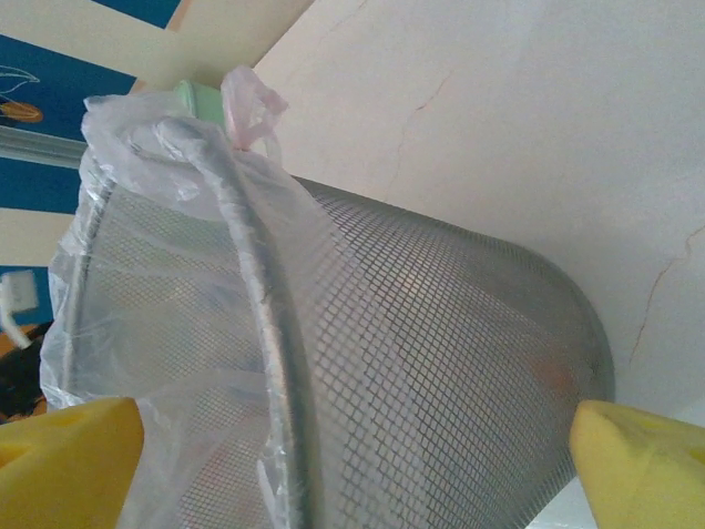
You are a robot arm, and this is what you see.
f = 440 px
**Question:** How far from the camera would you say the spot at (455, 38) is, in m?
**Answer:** 0.400 m.

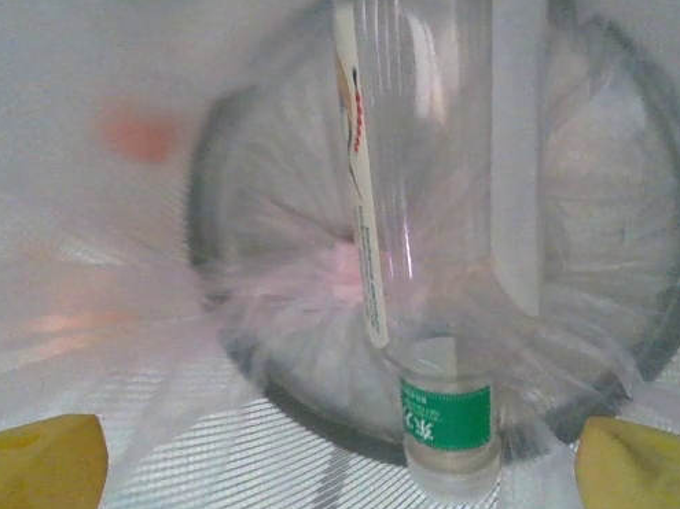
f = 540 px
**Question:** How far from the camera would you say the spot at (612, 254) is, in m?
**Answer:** 0.227 m.

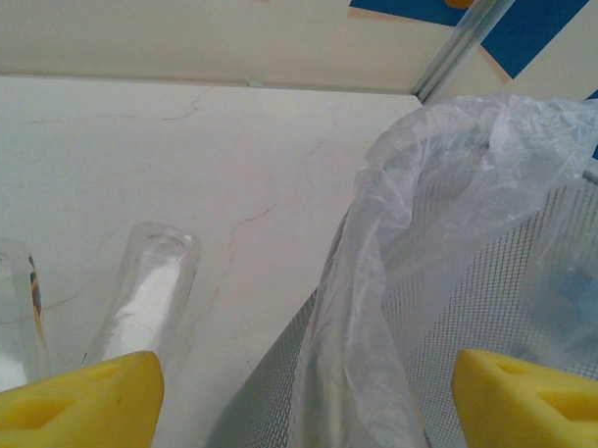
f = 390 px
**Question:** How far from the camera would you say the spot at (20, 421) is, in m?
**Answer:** 0.068 m.

